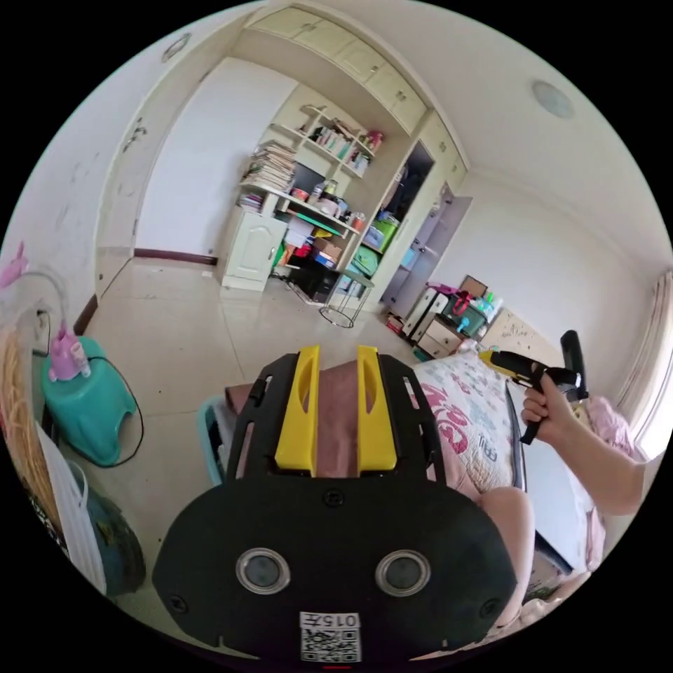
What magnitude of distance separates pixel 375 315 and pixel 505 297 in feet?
8.850

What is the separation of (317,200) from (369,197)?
37.14 inches

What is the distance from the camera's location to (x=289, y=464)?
0.061 meters

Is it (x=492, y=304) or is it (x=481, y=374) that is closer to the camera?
(x=481, y=374)

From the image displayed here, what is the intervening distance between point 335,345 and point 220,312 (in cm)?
134.2

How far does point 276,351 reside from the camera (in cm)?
176.3

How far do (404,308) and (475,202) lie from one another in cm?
289.1

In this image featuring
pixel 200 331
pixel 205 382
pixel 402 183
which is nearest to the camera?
pixel 205 382

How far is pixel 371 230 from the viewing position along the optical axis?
297.4cm

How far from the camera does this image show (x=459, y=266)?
10.877ft

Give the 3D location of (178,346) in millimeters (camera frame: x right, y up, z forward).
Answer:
(-1254, -19, 1241)

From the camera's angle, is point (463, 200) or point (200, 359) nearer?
point (200, 359)

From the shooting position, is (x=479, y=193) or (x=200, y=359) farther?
(x=479, y=193)

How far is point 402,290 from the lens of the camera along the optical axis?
4124 millimetres

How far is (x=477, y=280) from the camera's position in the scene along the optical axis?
10.116 ft

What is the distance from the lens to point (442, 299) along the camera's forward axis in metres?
3.195

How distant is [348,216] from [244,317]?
7.333ft

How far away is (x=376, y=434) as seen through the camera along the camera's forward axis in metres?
0.071

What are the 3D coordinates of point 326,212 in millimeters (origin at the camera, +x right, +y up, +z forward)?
(-169, 1790, 2343)

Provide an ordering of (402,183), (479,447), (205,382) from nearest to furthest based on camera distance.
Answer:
(479,447) → (205,382) → (402,183)

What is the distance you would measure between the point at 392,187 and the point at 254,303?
2925 mm

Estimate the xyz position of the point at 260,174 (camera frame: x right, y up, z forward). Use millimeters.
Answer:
(-868, 1880, 1591)

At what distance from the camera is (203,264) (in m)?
2.427
